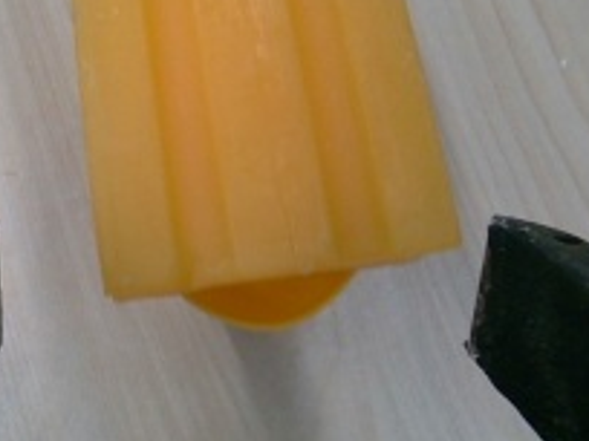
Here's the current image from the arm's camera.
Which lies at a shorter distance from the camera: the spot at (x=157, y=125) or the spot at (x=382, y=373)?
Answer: The spot at (x=157, y=125)
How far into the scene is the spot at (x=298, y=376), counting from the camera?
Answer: ~20.7 centimeters
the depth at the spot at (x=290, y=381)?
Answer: ~20.6 centimeters
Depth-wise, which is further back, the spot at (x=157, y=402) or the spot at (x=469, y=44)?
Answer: The spot at (x=469, y=44)
